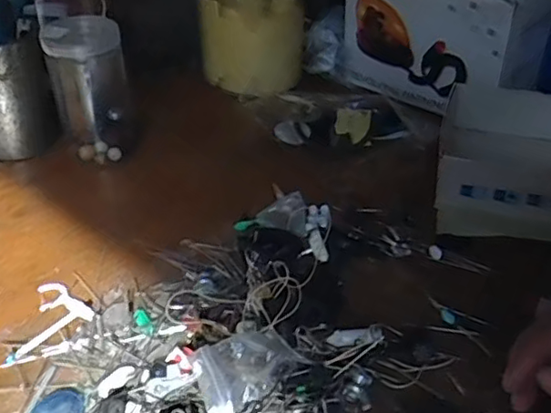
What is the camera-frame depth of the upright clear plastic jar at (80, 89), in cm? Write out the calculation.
Edges: (73, 15), (99, 163)
True size across the view ≈ 13.7 cm
Apparent size = √((99 − 73)² + (163 − 15)²) = 150 px
Focal length ≈ 570 px
Depth = focal length × true size / apparent size = 570 × 13.7 / 150 = 52.1 cm
